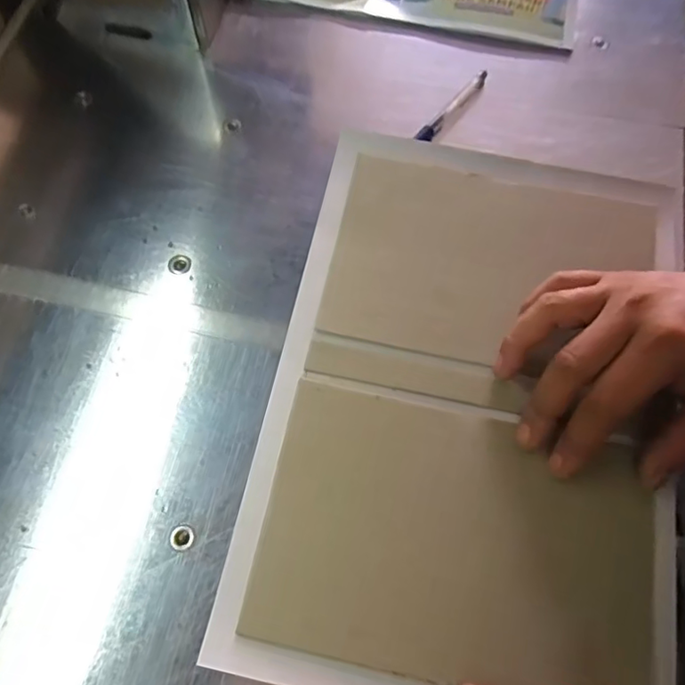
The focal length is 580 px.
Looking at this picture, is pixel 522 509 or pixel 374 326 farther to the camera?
pixel 374 326

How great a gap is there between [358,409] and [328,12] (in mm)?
398

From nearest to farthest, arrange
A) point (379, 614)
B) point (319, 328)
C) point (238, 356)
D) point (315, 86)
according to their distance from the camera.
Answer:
point (379, 614)
point (319, 328)
point (238, 356)
point (315, 86)

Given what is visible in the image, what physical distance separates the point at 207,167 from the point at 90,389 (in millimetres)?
203

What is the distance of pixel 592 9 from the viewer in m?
0.55

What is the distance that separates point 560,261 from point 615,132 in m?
0.17

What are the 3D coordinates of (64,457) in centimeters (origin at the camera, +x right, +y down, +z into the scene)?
(-18.6, 7.7, 38.7)

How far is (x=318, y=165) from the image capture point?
1.575ft

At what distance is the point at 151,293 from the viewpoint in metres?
0.44

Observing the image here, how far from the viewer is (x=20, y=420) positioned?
39.5 cm

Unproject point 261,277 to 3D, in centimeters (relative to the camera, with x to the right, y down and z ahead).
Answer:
(-6.2, -5.0, 44.4)

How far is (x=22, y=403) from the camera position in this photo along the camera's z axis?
0.40 m

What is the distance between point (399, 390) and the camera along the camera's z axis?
0.35m

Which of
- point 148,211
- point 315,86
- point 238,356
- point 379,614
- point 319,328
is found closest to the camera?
point 379,614

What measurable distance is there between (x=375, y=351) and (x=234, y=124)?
0.856 feet

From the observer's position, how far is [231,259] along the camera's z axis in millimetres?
448

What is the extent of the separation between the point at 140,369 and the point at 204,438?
0.07 metres

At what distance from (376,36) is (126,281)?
32.0cm

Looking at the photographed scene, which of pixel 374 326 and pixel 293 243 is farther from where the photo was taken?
pixel 293 243

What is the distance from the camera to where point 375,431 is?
345 mm

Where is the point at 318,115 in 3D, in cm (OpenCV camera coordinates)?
(-2.1, -19.5, 50.4)

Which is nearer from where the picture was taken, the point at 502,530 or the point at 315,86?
the point at 502,530

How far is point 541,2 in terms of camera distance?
0.54 m
